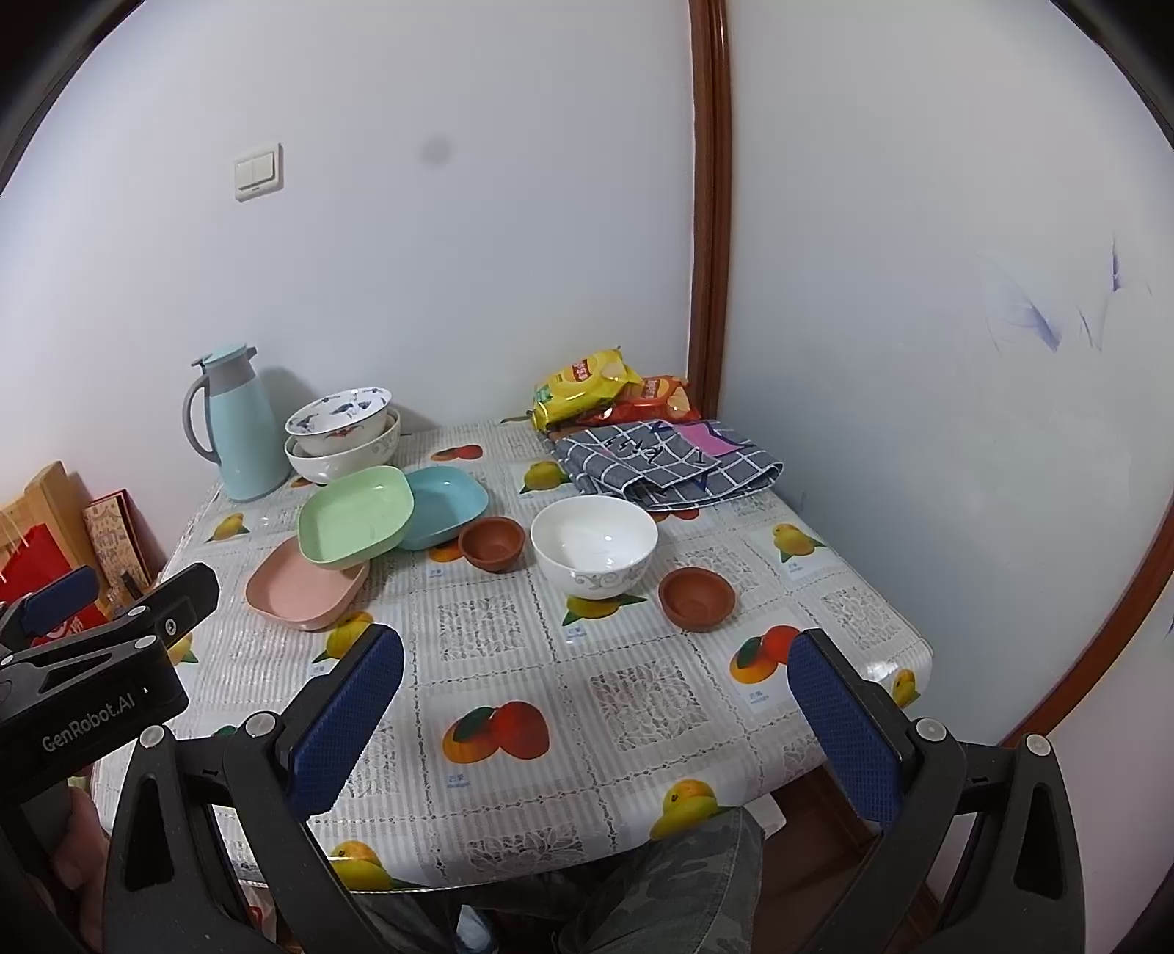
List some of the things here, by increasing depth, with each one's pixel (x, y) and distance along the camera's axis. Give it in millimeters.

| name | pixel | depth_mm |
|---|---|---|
| pink square plate | [286, 588] | 417 |
| small brown clay bowl | [693, 599] | 427 |
| green square plate | [354, 519] | 476 |
| white bowl | [588, 547] | 481 |
| small brown clay bowl | [489, 544] | 490 |
| light blue thermos jug | [246, 437] | 537 |
| blue square plate | [446, 498] | 569 |
| white bowl | [378, 450] | 594 |
| checkered cloth | [654, 465] | 600 |
| white bowl | [339, 422] | 674 |
| yellow chip bag | [594, 381] | 698 |
| red snack bag | [666, 398] | 713 |

